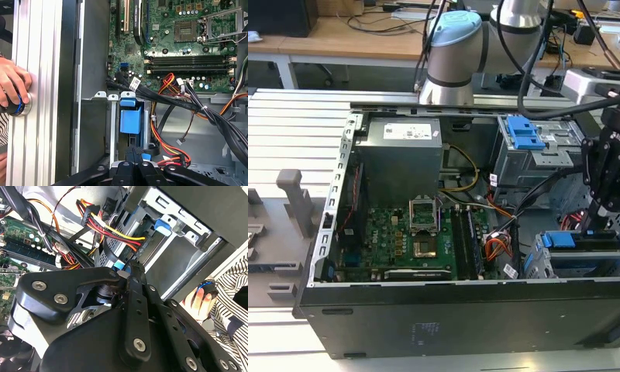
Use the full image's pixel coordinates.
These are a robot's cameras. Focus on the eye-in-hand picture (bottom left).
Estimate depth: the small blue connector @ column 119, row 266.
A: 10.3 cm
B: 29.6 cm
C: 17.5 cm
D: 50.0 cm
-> C
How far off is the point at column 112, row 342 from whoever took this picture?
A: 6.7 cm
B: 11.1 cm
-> A
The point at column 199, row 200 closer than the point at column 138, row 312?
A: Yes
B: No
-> B
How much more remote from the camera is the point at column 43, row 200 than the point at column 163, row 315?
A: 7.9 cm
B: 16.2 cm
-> B
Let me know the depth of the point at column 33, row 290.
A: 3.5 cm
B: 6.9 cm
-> B
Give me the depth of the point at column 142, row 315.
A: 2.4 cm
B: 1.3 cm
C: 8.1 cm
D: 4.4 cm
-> C
